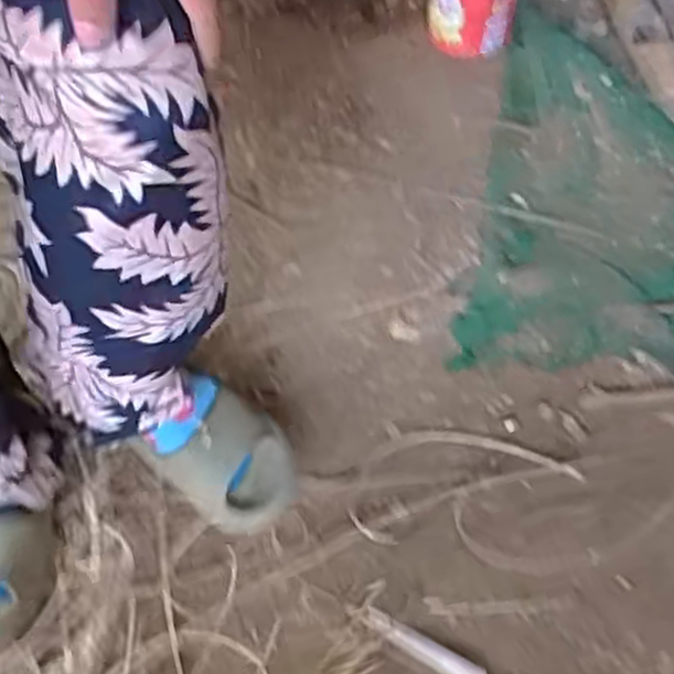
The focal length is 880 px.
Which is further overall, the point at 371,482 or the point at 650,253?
the point at 650,253

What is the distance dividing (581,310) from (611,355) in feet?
0.22

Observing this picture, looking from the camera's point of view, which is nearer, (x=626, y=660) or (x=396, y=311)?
(x=626, y=660)

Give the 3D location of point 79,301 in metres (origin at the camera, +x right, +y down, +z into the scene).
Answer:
(-0.177, -0.024, 0.609)

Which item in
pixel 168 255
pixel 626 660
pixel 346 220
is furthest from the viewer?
pixel 346 220

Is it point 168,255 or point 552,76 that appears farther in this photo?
point 552,76

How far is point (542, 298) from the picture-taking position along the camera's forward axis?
1064mm

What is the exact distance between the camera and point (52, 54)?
0.47 m

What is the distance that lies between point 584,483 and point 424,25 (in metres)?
0.81

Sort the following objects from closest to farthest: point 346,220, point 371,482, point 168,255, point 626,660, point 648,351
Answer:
point 168,255, point 626,660, point 371,482, point 648,351, point 346,220

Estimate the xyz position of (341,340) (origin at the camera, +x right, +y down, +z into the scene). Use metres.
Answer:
(0.005, 0.004, 1.050)

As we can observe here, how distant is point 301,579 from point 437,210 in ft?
1.71

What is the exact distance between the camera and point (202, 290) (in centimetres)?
63.6

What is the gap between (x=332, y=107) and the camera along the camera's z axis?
1.29 m

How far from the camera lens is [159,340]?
0.66 meters

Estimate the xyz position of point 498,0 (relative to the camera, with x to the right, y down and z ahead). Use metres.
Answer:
(0.238, -0.497, 1.282)

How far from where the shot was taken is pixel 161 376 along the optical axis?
696mm

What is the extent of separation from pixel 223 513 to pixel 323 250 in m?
0.41

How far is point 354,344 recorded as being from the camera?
1046 mm

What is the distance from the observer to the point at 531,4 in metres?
1.41

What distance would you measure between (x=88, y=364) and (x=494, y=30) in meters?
0.91

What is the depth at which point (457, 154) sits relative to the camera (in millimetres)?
1225

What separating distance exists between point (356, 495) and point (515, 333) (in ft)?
0.90
